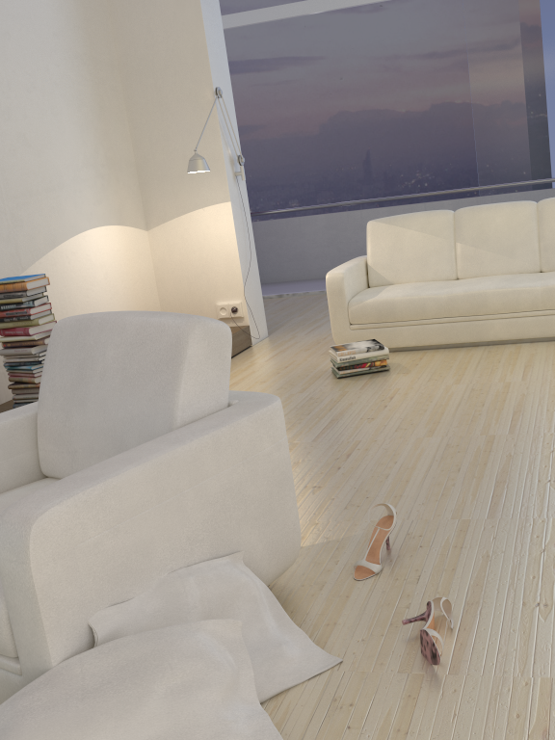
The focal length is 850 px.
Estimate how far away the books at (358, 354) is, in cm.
521.3
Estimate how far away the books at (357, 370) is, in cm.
523.0
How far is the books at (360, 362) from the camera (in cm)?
522.0
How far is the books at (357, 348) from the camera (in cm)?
520.5
